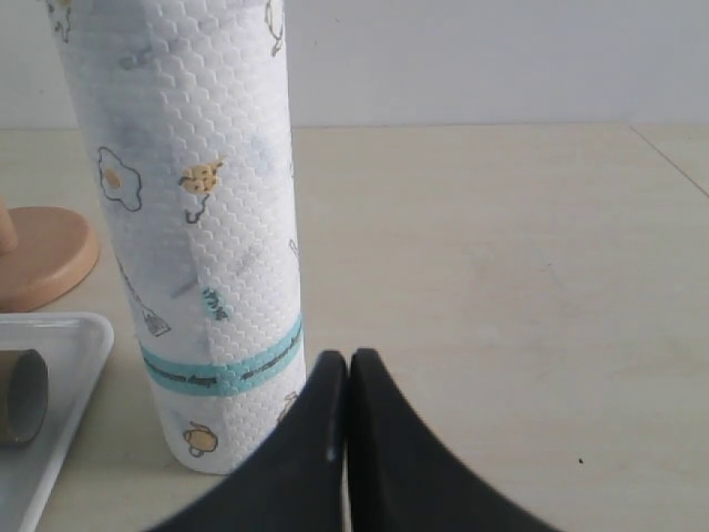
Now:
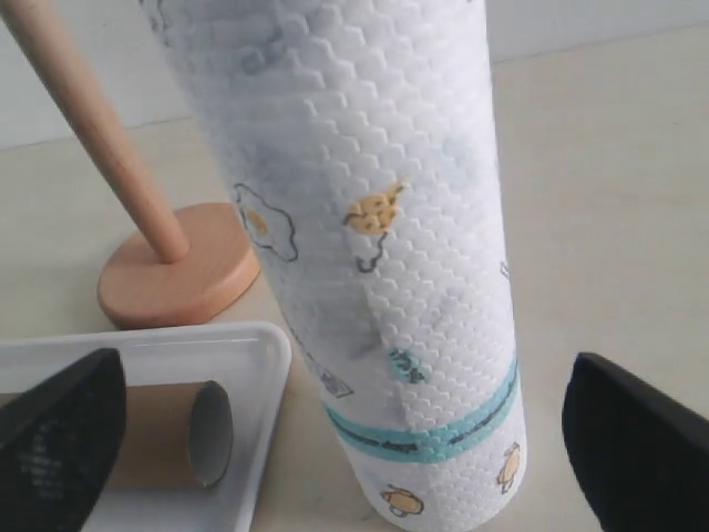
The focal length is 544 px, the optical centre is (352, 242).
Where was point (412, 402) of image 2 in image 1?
[216, 337]
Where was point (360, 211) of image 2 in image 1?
[191, 175]
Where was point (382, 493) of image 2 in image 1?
[184, 433]
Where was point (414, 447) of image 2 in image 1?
[215, 380]
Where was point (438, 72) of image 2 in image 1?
[250, 93]
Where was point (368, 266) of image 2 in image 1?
[193, 219]
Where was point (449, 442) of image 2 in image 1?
[241, 377]
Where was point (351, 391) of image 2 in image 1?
[169, 328]
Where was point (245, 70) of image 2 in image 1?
[122, 66]
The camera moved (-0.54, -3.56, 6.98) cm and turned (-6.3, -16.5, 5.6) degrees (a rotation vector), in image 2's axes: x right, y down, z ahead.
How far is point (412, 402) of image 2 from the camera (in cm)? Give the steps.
In image 1: (216, 337)
Lens distortion: small
Corrected for the turn = (216, 337) rotated by (6.3, 16.5, -5.6) degrees = (383, 279)
Shift in y = 279 − 402 = -123 px
Pixels from centre = 279 − 242 = 37 px
Depth = (focal length × move down − pixels from centre × move ahead) / shift = (544 × (-3.56) − 37 × 6.98) / (-123) = (-1936.64 − 258.26) / (-123) = -2194.9 / (-123) = 17.8 cm
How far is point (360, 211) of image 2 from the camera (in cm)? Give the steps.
In image 1: (191, 175)
Lens distortion: small
Corrected for the turn = (191, 175) rotated by (6.3, 16.5, -5.6) degrees = (342, 125)
Shift in y = 125 − 211 = -86 px
Pixels from centre = 125 − 242 = -117 px
Depth = (focal length × move down − pixels from centre × move ahead) / shift = (544 × (-3.56) − (-117) × 6.98) / (-86) = (-1936.64 − (-816.66)) / (-86) = -1119.98 / (-86) = 13.0 cm
